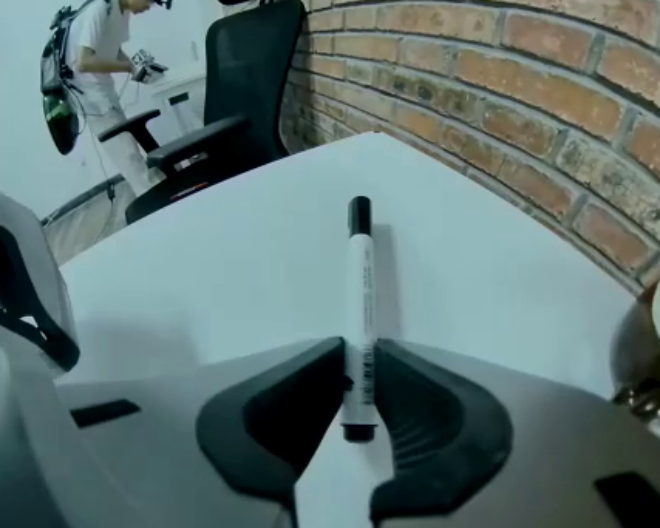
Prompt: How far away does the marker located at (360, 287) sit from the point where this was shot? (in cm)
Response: approx. 13.0cm

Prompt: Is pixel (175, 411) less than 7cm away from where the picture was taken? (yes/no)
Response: no

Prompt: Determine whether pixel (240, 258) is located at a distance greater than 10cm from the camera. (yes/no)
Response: yes

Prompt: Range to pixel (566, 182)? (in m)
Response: approx. 0.190m

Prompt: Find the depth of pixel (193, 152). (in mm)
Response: approx. 408mm

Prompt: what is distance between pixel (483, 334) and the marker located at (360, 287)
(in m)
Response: approx. 0.082m

